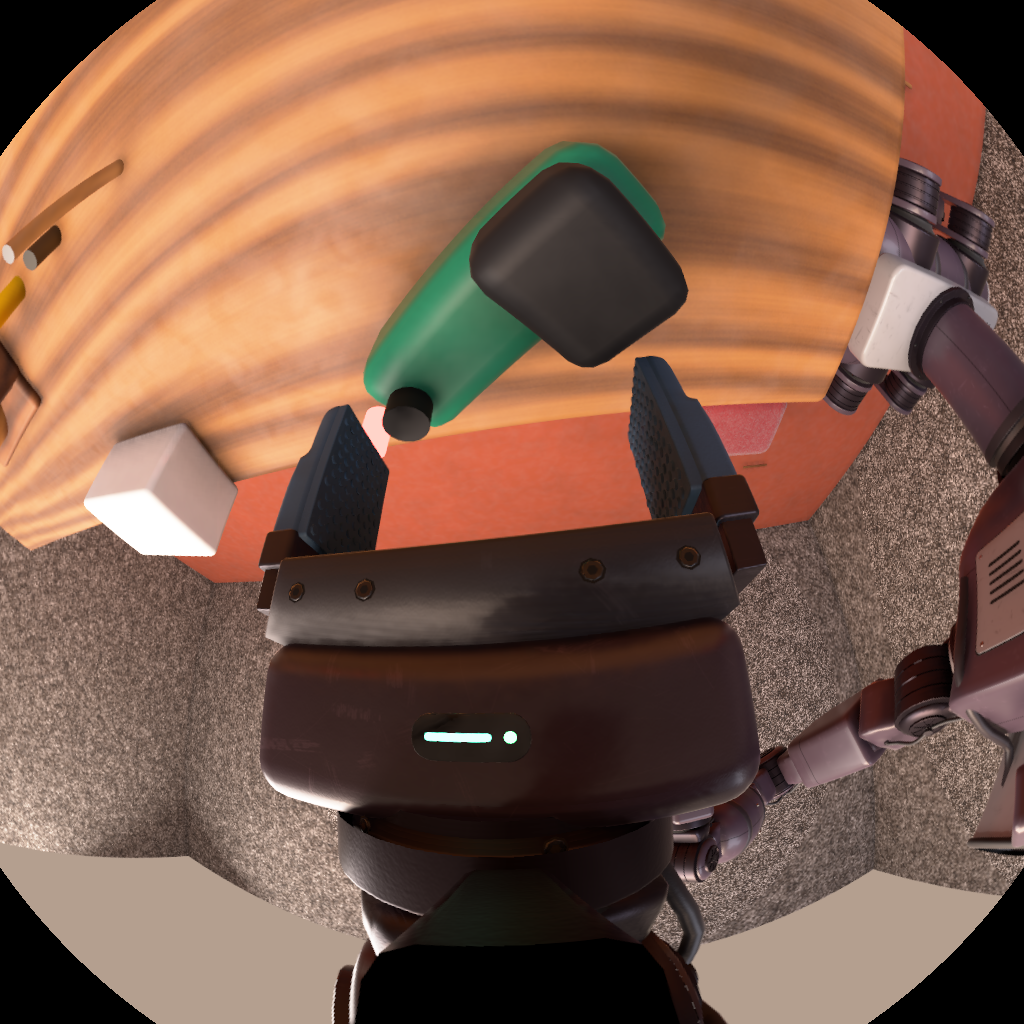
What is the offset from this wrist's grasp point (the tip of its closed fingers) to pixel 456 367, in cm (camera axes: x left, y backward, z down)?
(1.6, -1.0, -2.3)

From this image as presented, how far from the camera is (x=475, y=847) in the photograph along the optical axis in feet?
0.125

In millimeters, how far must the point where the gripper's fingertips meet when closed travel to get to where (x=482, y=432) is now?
1211

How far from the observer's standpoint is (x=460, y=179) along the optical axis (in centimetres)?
11.2

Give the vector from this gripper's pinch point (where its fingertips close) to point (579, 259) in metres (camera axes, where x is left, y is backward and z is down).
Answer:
(-0.021, 0.054, -0.026)

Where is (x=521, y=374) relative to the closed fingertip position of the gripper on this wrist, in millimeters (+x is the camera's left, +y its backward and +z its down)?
(-11, -78, -46)

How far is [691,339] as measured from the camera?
182 mm

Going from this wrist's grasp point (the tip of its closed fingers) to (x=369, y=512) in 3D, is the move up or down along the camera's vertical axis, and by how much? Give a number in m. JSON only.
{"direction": "down", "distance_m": 0.033}

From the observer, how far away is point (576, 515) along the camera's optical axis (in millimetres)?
1792

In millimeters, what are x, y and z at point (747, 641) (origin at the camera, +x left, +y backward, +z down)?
(-1280, -1682, 704)

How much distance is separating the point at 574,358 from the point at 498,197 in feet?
0.233

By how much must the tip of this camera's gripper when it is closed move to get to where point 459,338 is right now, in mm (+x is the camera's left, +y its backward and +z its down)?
(13, 1, -31)

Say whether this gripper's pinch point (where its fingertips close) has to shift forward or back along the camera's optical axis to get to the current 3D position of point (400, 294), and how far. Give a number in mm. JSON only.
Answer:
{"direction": "forward", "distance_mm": 31}

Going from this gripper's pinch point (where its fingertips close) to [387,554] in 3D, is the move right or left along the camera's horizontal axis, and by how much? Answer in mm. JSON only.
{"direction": "left", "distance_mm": 19}

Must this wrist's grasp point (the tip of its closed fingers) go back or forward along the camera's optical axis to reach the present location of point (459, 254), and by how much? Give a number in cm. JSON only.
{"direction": "back", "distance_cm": 2.3}

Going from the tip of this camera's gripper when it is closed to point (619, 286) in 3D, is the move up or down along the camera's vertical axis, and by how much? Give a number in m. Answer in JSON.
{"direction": "up", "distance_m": 0.023}

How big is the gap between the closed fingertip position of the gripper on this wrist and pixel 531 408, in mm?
107

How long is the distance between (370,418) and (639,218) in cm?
15.4

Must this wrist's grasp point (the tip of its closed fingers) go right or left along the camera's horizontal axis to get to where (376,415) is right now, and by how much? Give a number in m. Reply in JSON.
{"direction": "left", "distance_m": 0.064}

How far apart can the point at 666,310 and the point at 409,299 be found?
98 mm
